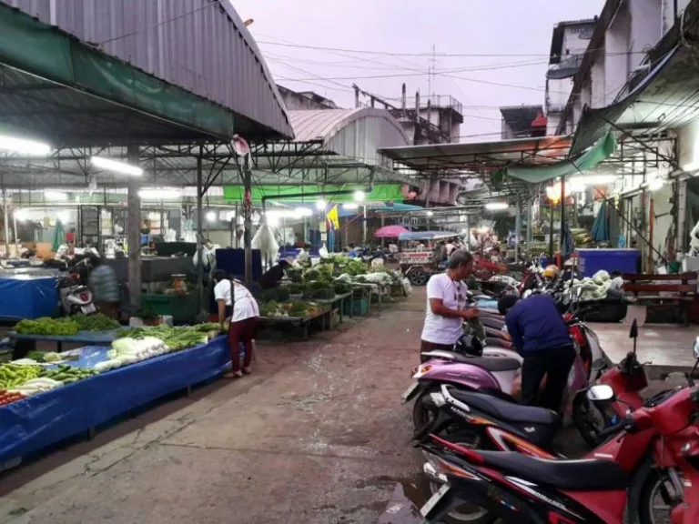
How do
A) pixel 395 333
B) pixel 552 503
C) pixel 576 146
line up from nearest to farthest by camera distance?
1. pixel 552 503
2. pixel 576 146
3. pixel 395 333

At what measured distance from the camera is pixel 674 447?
3.11 metres

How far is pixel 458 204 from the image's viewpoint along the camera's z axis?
34688mm

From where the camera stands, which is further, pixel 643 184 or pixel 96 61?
pixel 643 184

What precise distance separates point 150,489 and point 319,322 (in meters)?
8.52

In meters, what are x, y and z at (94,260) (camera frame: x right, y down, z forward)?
(-4.86, -0.03, 10.76)

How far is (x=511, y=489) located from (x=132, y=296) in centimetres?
1016

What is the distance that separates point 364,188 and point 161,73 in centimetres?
1474

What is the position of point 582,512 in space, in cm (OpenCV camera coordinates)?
(129, 139, 314)

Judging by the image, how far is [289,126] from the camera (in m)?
12.4

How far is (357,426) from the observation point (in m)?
6.44

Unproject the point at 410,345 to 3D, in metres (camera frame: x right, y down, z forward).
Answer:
(1.23, 1.67, 11.33)

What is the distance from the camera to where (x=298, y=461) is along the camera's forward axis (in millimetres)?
5371

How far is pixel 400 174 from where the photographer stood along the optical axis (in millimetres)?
22000

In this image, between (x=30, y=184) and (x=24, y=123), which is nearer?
(x=24, y=123)

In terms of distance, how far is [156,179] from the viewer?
70.9ft

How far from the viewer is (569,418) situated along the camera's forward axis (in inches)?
256

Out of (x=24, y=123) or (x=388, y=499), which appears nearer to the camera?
(x=388, y=499)

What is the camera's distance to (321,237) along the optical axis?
1167 inches

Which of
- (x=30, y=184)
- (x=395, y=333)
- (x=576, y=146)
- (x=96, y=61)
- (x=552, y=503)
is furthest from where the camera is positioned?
(x=30, y=184)

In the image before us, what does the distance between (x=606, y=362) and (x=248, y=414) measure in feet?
13.6

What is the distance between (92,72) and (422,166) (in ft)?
35.0

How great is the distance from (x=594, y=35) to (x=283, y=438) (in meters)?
17.8
